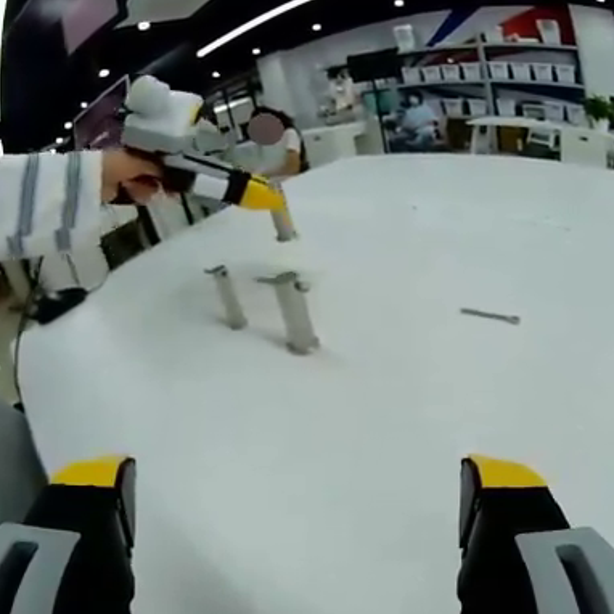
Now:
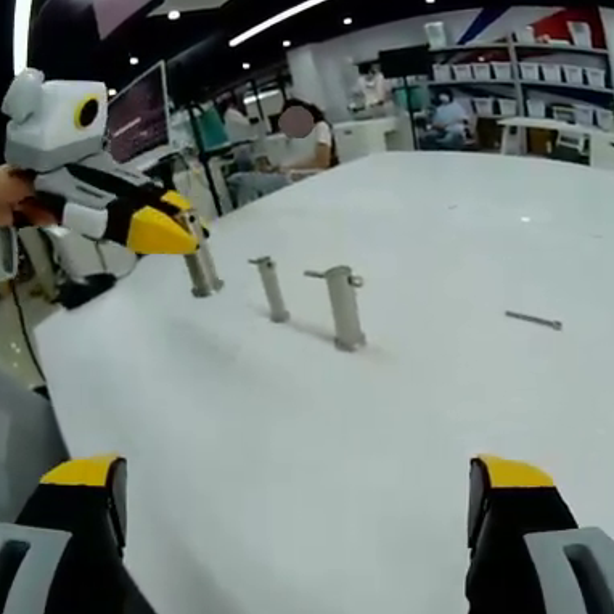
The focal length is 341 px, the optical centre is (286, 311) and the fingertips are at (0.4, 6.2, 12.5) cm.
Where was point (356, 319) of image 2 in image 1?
[307, 323]
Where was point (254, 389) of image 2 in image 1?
[211, 396]
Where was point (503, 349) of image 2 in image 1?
[460, 348]
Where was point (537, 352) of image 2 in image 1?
[496, 349]
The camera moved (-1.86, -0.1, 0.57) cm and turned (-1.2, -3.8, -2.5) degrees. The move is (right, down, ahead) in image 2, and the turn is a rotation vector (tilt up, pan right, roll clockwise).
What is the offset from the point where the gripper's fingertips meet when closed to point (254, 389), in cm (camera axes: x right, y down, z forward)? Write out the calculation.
Same point in image 1: (211, 396)
Lens distortion: too large to triangulate
Estimated depth ≈ 25.1 cm
Right of the camera ≈ -2.4 cm
Down from the camera ≈ 5.9 cm
From the fingertips = (right, down, depth) - fingertips = (-2.4, 5.9, 25.1) - (0.4, 6.2, 12.5) = (-2.8, -0.3, 12.6) cm
Between the fingers? no
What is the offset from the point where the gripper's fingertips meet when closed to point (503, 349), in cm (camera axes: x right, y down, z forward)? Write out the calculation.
Same point in image 1: (460, 348)
Lens distortion: too large to triangulate
Estimated depth ≈ 21.7 cm
Right of the camera ≈ 16.2 cm
Down from the camera ≈ 2.9 cm
From the fingertips = (right, down, depth) - fingertips = (16.2, 2.9, 21.7) - (0.4, 6.2, 12.5) = (15.8, -3.3, 9.2) cm
Between the fingers? no
